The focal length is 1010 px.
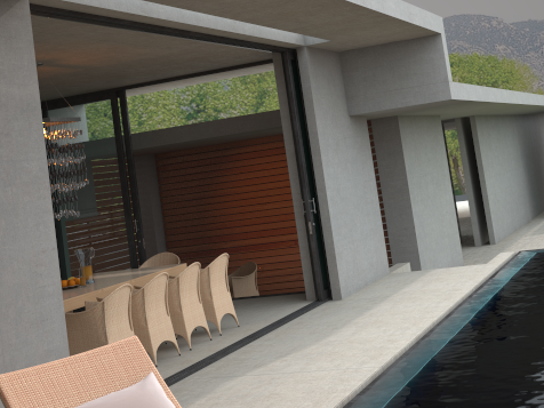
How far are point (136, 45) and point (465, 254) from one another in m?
13.0

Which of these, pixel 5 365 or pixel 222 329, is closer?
pixel 5 365

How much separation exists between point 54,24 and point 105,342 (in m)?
2.89

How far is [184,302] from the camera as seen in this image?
35.5ft

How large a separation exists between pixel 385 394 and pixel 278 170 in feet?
34.8

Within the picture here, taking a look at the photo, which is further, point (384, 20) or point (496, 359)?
point (384, 20)

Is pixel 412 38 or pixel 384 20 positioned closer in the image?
pixel 384 20

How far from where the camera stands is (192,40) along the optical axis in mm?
11039

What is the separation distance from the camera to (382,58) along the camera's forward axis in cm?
1407

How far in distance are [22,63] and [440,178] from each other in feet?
42.5

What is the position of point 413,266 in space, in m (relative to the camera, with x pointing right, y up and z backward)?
(2.33, -1.02, -16.98)

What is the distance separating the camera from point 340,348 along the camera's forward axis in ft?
32.1

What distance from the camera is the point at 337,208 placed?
13.4m

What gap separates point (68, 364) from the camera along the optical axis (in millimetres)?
4055

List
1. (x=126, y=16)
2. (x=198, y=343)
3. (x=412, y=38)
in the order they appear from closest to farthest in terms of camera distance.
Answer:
(x=126, y=16), (x=198, y=343), (x=412, y=38)

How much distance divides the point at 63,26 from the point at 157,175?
1006 cm

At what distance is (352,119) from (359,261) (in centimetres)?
204

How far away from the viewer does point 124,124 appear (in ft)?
49.2

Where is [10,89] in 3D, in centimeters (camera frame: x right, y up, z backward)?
(-184, 80, -708)

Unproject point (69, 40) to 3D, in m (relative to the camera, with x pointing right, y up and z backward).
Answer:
(-2.00, 1.60, -9.84)

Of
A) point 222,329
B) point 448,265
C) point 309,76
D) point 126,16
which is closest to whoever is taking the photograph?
point 126,16

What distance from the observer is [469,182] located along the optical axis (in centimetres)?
2356

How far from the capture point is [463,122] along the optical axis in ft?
78.1
